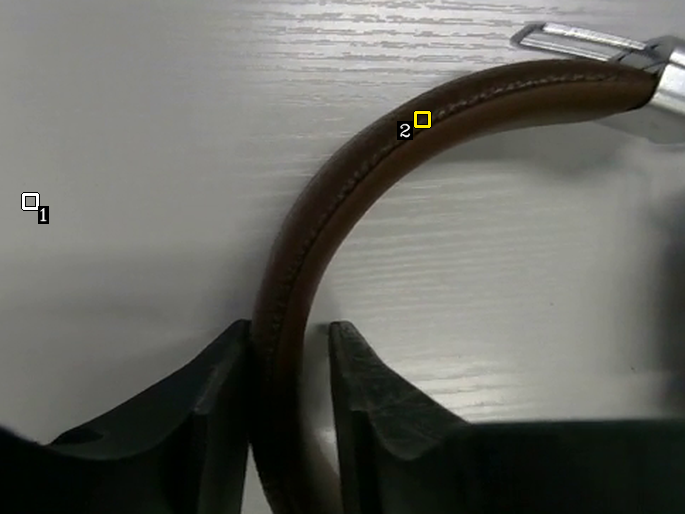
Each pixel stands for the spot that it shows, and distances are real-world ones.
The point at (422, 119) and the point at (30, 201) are 9.7 cm apart.
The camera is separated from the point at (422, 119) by 11.8 cm.
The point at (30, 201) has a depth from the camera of 13.4 cm.
